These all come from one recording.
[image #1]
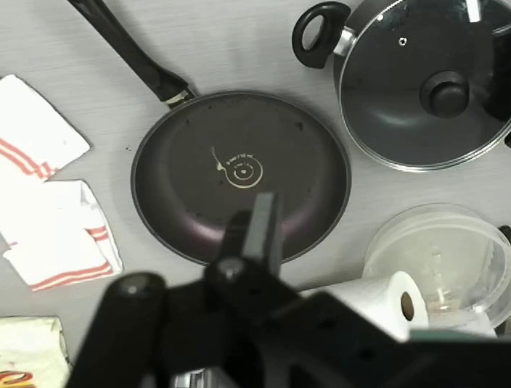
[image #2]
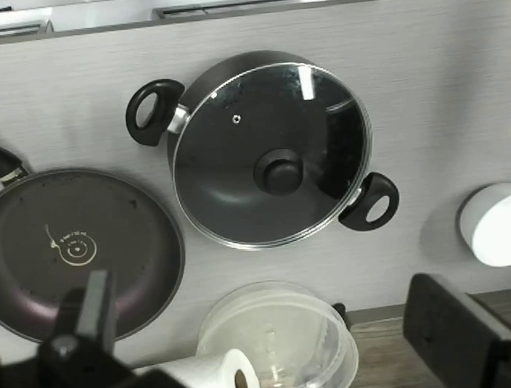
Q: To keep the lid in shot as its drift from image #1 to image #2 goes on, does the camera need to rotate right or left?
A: left
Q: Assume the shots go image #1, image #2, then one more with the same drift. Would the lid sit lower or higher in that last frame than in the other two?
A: lower
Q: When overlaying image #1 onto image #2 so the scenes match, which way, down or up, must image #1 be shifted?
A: down
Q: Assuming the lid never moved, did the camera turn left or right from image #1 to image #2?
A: right
